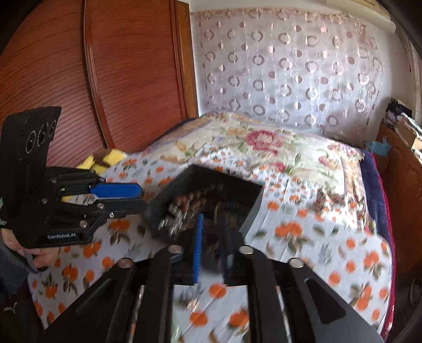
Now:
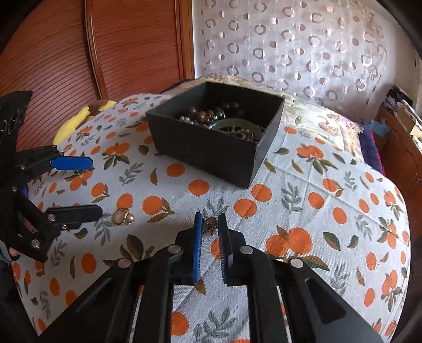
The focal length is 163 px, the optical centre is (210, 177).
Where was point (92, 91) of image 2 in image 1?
[96, 134]
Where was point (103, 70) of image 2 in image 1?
[106, 113]
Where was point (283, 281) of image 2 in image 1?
on the gripper
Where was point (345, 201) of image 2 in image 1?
hidden
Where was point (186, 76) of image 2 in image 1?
[188, 114]
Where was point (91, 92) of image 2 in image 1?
[96, 135]
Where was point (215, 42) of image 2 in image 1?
[216, 76]
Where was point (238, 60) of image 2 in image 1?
[239, 93]
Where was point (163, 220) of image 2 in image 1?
hidden
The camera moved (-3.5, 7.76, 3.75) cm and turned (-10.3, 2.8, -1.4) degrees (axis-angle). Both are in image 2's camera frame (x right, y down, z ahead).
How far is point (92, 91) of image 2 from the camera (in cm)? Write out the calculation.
Match in image 1: (96, 134)
Lens distortion: too large to triangulate
Depth by eye ~ 61.4 cm
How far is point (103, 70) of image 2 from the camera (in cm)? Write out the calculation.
Match in image 1: (106, 113)
Lens distortion: too large to triangulate
Depth by eye ~ 58.0 cm
